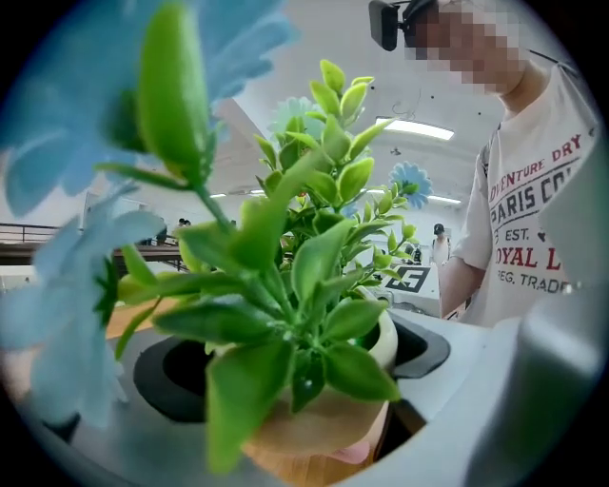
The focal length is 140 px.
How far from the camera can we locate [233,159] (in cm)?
329.1

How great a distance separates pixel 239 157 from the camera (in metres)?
3.210

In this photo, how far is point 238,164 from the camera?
136.57 inches

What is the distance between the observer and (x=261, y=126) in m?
1.094

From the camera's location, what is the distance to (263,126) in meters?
1.125

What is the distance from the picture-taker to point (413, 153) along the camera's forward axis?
229.6cm

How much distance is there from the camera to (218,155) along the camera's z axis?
3.071m

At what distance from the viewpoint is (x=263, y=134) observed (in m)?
1.139
